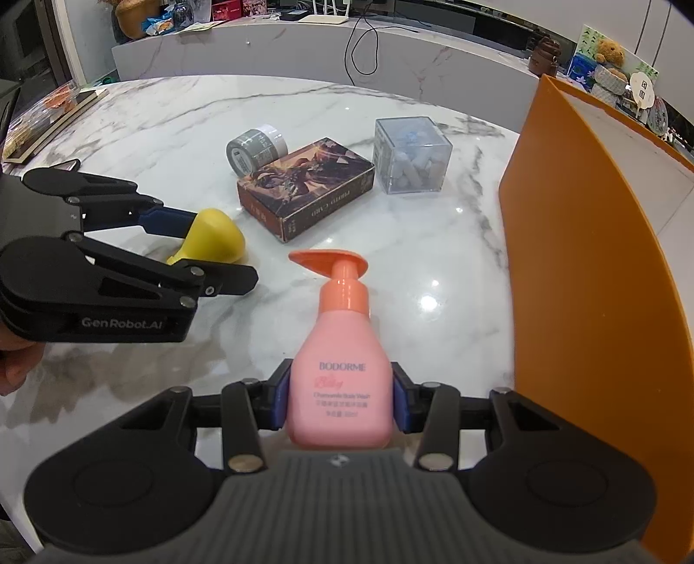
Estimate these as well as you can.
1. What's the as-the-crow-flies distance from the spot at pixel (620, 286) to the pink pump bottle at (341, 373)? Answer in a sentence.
The vector from the spot at pixel (620, 286) to the pink pump bottle at (341, 373) has a length of 11.0cm.
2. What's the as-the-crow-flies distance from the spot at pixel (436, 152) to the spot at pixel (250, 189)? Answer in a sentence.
The vector from the spot at pixel (436, 152) to the spot at pixel (250, 189) has a length of 13.5cm.
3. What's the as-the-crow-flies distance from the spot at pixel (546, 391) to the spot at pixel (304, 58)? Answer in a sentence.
The vector from the spot at pixel (546, 391) to the spot at pixel (304, 58) has a length of 147.5cm.
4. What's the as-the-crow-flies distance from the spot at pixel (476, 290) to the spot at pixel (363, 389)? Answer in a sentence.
The vector from the spot at pixel (476, 290) to the spot at pixel (363, 389) has a length of 12.3cm.
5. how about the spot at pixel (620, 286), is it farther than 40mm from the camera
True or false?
True
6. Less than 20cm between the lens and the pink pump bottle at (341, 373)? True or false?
True
